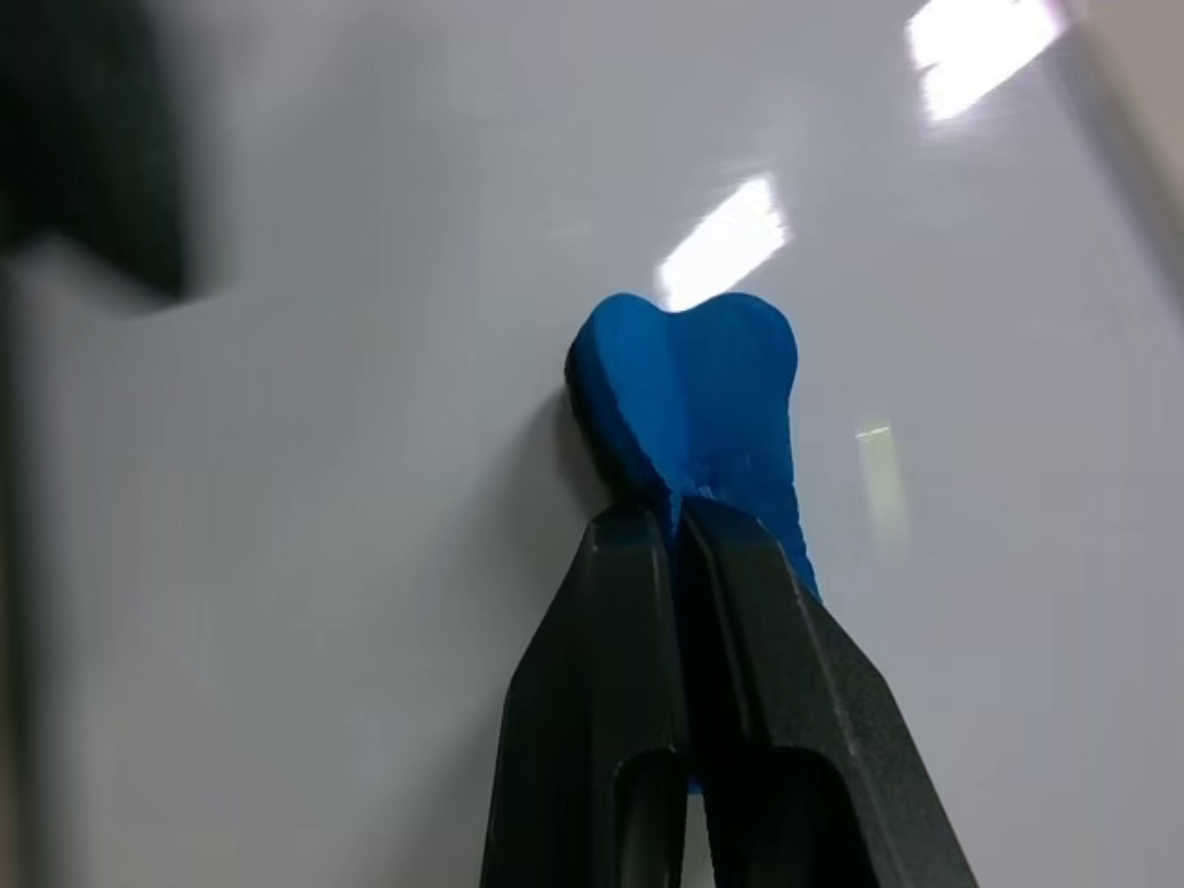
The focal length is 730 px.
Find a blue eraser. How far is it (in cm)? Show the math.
Position in the image: (679, 396)
Opposite edges: (595, 456), (789, 439)
Apparent size = sqrt((789 - 595)^2 + (456 - 439)^2) = 195 px
Real size ≈ 3.0 cm
Depth = focal length * real size / apparent size = 730 * 3.0 / 195 = 11.2 cm
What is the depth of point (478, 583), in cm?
10.8
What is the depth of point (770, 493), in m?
0.107
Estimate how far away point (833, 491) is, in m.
0.125
